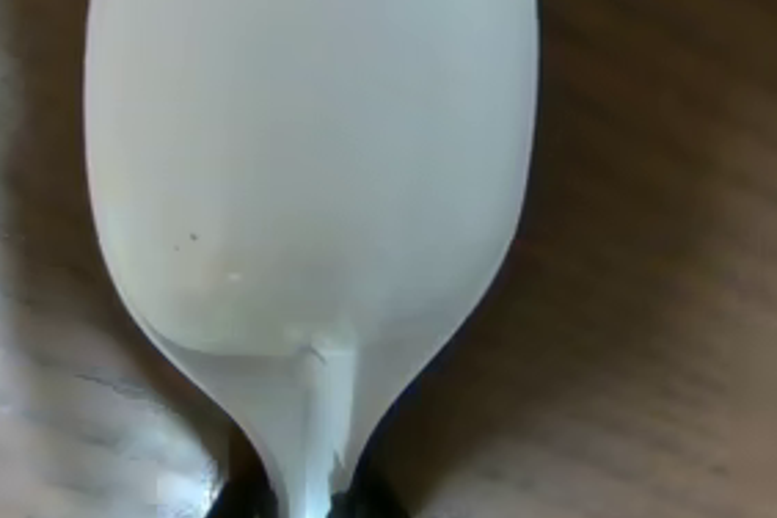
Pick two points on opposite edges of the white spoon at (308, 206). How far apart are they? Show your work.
True size: about 3.7 cm
Edge pixels: (95, 206), (519, 206)
Size in pixels = 519 - 95 = 424 px
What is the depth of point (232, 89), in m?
0.07
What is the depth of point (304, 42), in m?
0.07
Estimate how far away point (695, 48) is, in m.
0.07
